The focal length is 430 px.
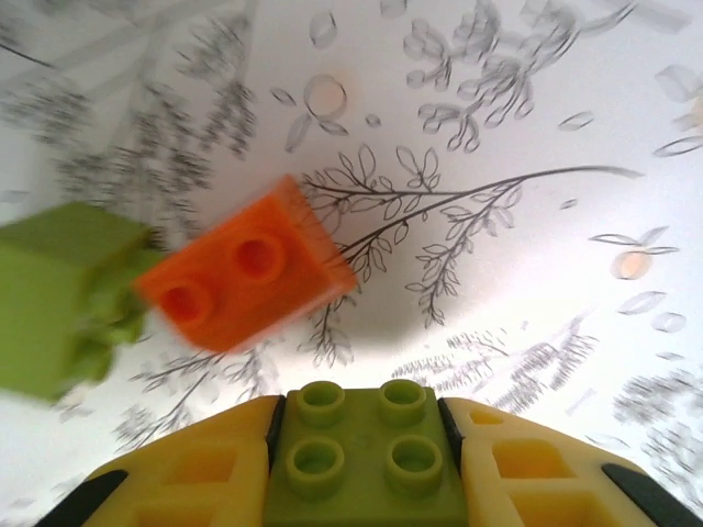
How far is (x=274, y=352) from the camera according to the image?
0.117 meters

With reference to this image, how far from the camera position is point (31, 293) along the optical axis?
7.6 cm

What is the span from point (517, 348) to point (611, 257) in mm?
34

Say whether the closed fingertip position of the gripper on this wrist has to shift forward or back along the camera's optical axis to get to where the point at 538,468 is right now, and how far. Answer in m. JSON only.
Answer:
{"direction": "back", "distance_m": 0.024}

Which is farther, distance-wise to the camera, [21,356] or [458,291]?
[458,291]

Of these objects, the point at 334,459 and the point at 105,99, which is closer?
the point at 334,459

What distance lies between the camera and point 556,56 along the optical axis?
0.311 feet

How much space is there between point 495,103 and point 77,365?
105 mm

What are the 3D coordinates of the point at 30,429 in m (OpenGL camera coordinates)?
(-0.094, -0.048, -0.123)

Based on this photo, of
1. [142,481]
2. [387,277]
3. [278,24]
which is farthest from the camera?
[387,277]

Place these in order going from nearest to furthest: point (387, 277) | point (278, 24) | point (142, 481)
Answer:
point (142, 481) → point (278, 24) → point (387, 277)

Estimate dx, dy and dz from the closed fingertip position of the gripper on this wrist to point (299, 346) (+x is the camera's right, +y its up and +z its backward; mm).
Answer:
(-17, 12, -23)

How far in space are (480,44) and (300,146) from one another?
4.6 centimetres

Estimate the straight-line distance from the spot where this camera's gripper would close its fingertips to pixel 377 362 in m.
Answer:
0.027

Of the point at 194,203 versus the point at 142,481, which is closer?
the point at 142,481

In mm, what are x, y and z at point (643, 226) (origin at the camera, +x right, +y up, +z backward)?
(74, 10, -109)

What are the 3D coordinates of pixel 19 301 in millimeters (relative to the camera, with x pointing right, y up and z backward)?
(-60, -7, -76)

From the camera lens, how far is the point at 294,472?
6.8 centimetres

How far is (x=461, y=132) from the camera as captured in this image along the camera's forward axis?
0.326ft

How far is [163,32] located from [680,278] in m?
0.141

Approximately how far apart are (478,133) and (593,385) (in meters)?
0.082

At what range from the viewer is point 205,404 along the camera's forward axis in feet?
0.400

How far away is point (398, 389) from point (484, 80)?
71mm

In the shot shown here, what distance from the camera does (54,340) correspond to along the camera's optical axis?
79 millimetres

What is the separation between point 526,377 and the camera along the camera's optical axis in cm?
12.3

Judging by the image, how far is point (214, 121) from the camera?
97mm

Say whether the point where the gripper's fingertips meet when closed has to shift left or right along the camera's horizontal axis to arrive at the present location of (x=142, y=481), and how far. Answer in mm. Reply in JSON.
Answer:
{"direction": "left", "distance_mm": 32}
